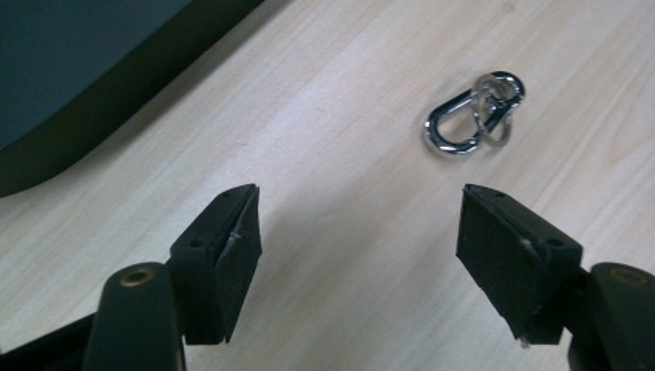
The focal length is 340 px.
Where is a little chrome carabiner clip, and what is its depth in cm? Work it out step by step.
Pixel: (473, 115)
Edges: (460, 92), (497, 146)
Apparent span = √((497 - 460)² + (146 - 92)²) = 65 px
Actual span ≈ 2.8 cm
Distance from the camera = focal length × actual span / apparent span = 340 × 2.8 / 65 = 14.6 cm
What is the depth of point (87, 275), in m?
0.122
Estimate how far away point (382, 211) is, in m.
0.135
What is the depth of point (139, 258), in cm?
12.4
